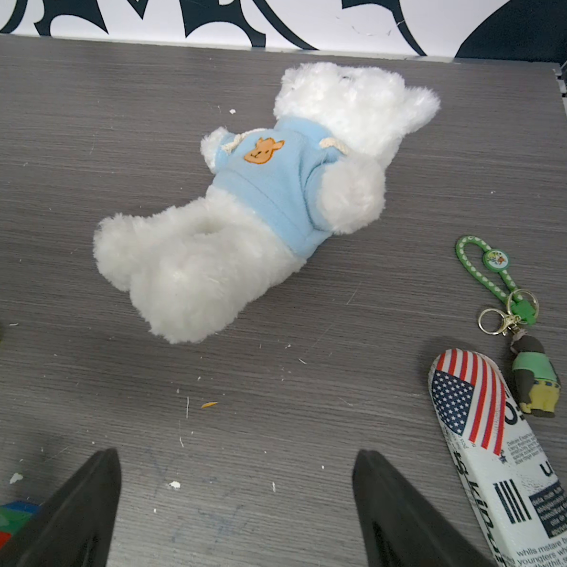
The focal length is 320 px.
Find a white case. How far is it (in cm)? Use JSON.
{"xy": [514, 489], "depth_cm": 22.4}
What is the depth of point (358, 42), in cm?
45.3
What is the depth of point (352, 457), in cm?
26.5
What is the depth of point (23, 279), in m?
0.34
